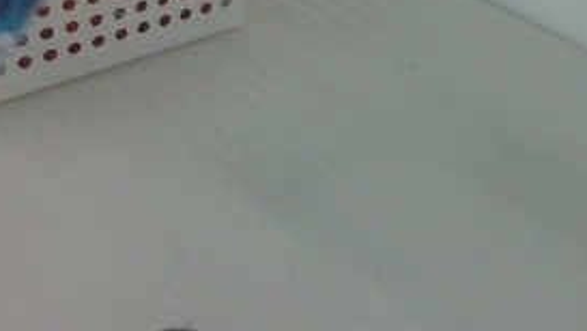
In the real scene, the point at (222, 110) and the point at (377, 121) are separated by 4 inches, point to point.
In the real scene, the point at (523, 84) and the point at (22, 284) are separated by 14 inches, point to point.
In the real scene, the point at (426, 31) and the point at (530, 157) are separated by 6 inches, point to point.
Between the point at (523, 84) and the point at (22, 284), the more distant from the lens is the point at (523, 84).
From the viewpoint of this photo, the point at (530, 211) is 22 inches away.
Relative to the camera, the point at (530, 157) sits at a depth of 24 inches.
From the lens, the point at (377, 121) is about 25 inches away.
